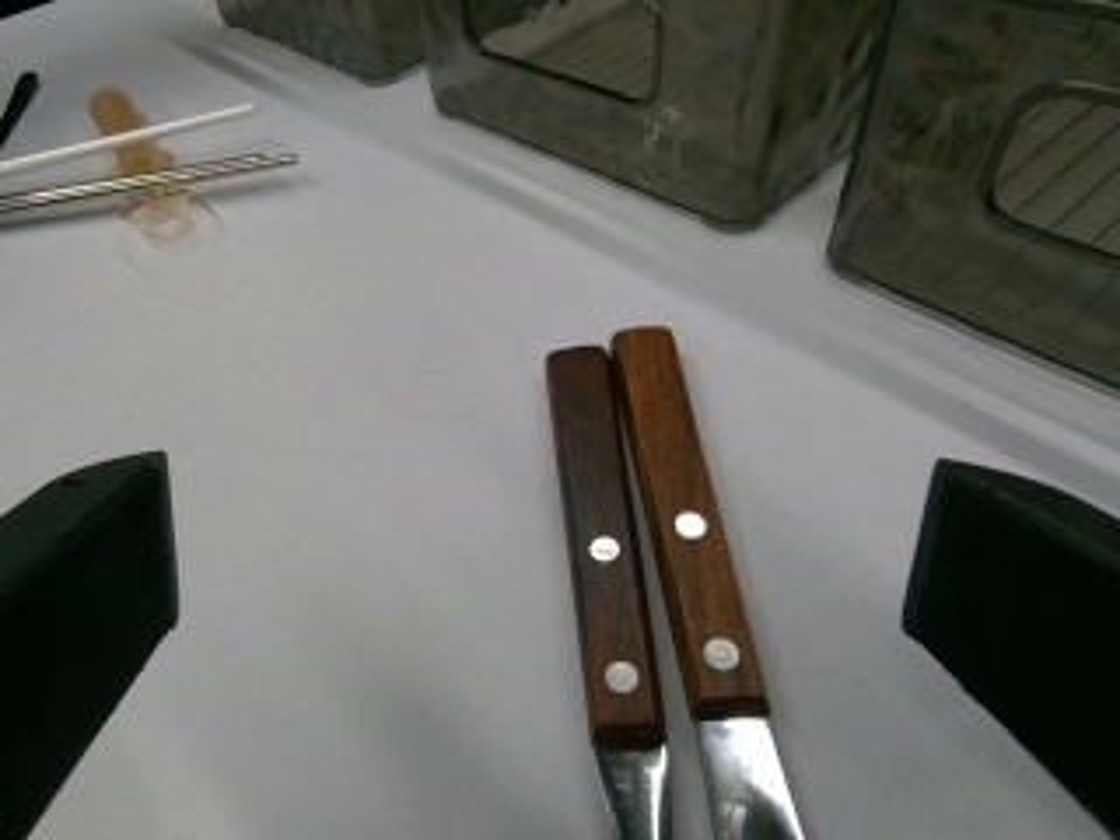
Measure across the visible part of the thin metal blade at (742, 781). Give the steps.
Actual size ~ 1.2 cm
Opposite edges: (710, 787), (782, 774)
Apparent size = sqrt((782 - 710)**2 + (787 - 774)**2) = 73 px
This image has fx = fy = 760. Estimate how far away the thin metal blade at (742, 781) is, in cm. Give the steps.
Depth = focal length * actual size / apparent size = 760 * 1.2 / 73 = 12.5 cm
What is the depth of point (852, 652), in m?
0.14
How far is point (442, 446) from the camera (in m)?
0.19
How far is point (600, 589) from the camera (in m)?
0.14
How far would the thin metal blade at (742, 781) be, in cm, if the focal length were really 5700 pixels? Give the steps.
Depth = focal length * actual size / apparent size = 5700 * 1.2 / 73 = 93.7 cm
